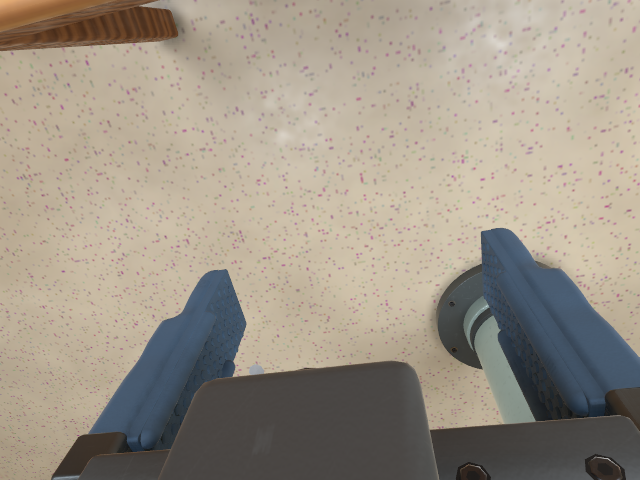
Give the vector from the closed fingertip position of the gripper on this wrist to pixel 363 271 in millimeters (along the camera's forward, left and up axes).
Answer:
(1294, -143, -97)

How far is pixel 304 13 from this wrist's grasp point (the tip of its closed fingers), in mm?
1126

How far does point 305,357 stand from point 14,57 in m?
1.405

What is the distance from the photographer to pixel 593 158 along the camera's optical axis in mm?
1212

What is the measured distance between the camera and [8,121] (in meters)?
1.288

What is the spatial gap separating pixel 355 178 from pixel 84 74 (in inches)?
34.32

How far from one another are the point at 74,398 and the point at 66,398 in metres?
0.040

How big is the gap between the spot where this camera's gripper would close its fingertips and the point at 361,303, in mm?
1385

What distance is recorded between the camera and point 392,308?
1.517 m

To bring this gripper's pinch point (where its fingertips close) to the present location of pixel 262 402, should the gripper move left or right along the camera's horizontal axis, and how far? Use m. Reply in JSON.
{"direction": "left", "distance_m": 0.020}

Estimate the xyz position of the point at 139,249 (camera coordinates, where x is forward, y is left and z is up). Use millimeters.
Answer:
(1476, 659, -35)

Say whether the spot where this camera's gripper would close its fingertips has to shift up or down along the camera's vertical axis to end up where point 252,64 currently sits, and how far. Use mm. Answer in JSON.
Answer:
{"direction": "up", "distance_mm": 519}

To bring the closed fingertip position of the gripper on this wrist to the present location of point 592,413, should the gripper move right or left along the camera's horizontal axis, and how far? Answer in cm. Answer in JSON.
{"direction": "right", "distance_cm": 4.0}

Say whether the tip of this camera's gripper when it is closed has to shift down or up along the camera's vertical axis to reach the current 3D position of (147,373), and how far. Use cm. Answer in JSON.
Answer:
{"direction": "down", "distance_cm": 2.0}

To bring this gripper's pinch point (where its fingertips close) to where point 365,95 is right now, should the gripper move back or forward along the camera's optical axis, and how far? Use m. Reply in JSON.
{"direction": "forward", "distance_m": 1.019}

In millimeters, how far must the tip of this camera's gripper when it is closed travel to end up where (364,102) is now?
1116

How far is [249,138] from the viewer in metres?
1.258

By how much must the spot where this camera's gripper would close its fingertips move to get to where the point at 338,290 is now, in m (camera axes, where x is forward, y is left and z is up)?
(1.340, -0.055, -0.171)

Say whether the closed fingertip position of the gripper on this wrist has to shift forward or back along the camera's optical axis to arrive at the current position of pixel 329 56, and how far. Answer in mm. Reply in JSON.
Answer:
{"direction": "forward", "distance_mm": 978}

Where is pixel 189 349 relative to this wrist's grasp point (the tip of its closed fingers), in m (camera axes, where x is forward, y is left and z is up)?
(-0.039, 0.051, -0.016)
